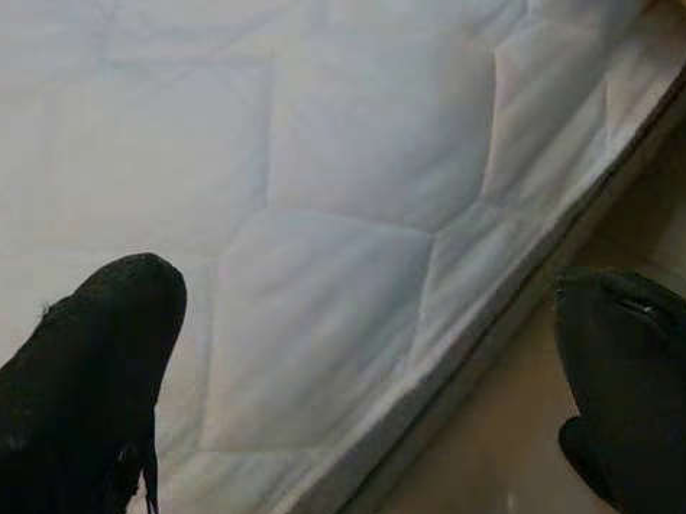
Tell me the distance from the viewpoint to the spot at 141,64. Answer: around 30.0 centimeters
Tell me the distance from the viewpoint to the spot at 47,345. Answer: around 7.0 centimeters
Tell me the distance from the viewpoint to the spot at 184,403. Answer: around 24.8 centimeters
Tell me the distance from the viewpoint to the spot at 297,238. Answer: around 26.8 centimeters
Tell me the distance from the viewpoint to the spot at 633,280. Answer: around 9.0 centimeters
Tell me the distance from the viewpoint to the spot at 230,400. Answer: around 25.4 centimeters
